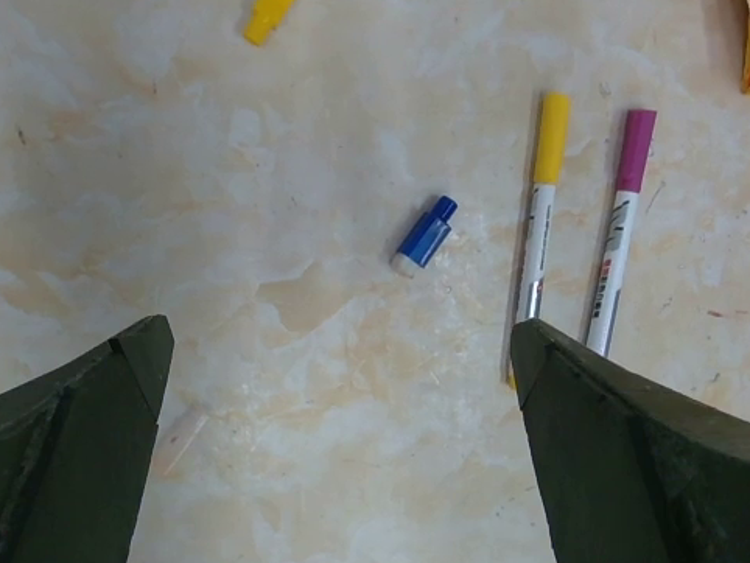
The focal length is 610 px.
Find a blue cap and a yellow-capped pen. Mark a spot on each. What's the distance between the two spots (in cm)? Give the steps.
Blue cap: pixel (430, 232), depth ≈ 27.0 cm
Yellow-capped pen: pixel (554, 123), depth ≈ 28.0 cm
Difference in the image plane ≈ 7.8 cm
Depth difference = 28.0 - 27.0 = 1.0 cm
Distance = √(difference in the image plane² + depth difference²) = √(7.8² + 1.0²) = 7.9 cm
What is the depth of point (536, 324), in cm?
13.7
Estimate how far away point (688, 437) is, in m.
0.08
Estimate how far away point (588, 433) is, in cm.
10.2
